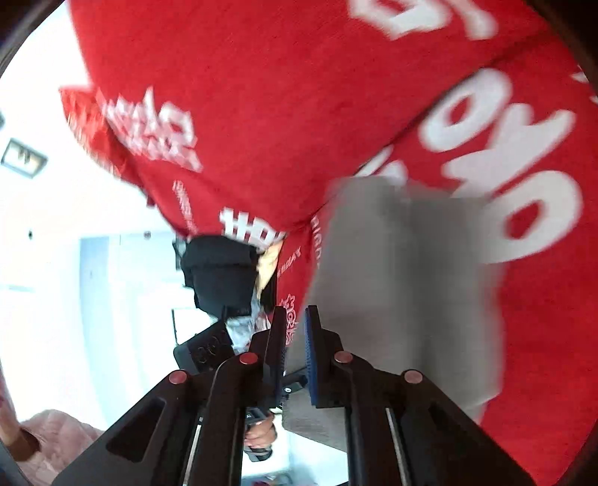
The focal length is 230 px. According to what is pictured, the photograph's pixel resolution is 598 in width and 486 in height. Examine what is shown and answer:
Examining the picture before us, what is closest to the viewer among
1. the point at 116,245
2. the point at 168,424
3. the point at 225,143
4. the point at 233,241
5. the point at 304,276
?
the point at 168,424

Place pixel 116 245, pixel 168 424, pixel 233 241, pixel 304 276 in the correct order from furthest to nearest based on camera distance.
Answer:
pixel 116 245
pixel 233 241
pixel 304 276
pixel 168 424

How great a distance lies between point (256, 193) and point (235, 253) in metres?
0.524

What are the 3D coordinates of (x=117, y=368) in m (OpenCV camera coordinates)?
(-2.715, 1.760, 2.423)

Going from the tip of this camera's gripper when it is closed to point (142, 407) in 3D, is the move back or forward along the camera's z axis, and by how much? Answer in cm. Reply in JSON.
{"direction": "back", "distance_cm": 8.1}

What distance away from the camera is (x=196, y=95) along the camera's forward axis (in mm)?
241

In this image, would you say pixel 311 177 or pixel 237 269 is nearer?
pixel 311 177

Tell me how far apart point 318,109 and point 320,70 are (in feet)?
0.184

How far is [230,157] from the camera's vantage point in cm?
39.0

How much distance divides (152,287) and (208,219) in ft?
8.921

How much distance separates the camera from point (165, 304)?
2.944 metres

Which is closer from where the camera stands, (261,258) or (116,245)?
(261,258)

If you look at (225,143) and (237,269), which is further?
(237,269)

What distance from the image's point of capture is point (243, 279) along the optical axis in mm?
1020

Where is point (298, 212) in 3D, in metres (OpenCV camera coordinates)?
(0.013, -0.105, 0.573)

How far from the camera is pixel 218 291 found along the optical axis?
1037 mm

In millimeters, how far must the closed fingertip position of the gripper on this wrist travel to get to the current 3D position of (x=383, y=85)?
219

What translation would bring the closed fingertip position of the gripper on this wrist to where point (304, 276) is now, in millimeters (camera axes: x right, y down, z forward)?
(34, 32, 577)

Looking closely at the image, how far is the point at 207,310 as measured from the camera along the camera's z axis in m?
1.122

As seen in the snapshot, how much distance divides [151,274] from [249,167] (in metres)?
3.171

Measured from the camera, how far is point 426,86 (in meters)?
0.148

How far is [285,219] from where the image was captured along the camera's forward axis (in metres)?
0.642

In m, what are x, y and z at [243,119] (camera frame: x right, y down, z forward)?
(-0.070, -0.188, 0.279)

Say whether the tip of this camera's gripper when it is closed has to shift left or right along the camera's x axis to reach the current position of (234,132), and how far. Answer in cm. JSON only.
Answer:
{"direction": "left", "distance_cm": 9.2}

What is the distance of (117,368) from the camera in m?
2.429

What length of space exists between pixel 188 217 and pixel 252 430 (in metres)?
0.809

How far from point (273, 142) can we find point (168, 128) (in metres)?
0.206
